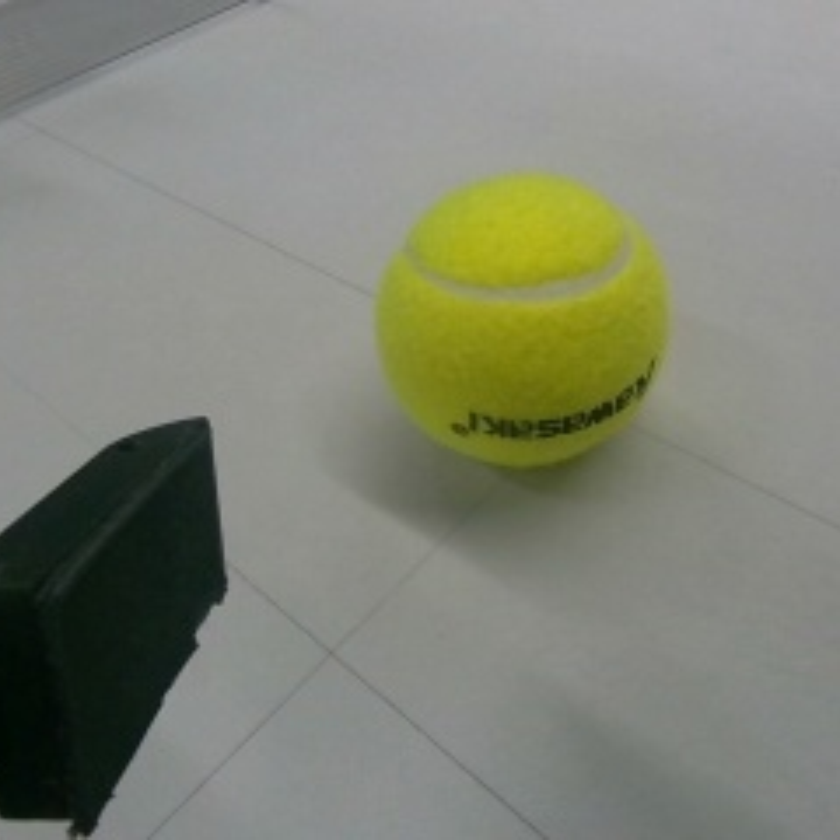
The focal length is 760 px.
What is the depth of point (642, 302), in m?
0.15
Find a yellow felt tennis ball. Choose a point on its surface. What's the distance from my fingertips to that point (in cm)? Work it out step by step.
Where the fingertips would meet: at (527, 463), depth ≈ 11.2 cm
Yellow felt tennis ball: at (523, 299), depth ≈ 14.7 cm
Ahead = object depth - fingertip depth = 14.7 - 11.2 = 3.5 cm
Right of the fingertips ≈ 0.2 cm
Down from the fingertips ≈ -3.0 cm
Straight-line distance = √(ahead² + right² + down²) = √(3.5² + 0.2² + (-3.0)²) = 4.6 cm
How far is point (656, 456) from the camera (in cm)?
19.1
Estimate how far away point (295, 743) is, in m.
0.15
